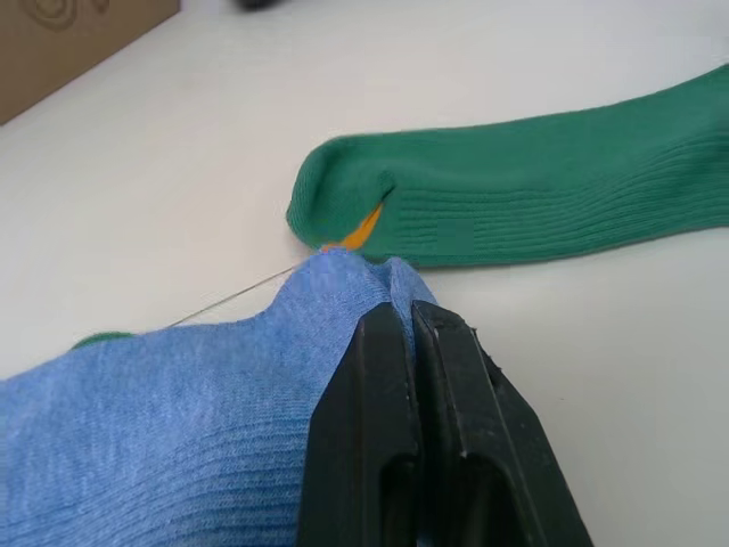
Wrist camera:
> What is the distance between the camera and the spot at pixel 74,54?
The camera is 30.2 centimetres from the spot at pixel 74,54.
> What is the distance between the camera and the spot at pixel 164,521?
The camera is 8.3 centimetres from the spot at pixel 164,521.
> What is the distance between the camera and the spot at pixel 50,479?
The camera is 10.0 centimetres from the spot at pixel 50,479.
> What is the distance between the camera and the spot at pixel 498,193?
The camera is 15.9 centimetres from the spot at pixel 498,193.
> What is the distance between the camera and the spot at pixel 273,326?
The camera is 11.8 centimetres from the spot at pixel 273,326.
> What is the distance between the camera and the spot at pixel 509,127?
The camera is 18.5 centimetres from the spot at pixel 509,127.
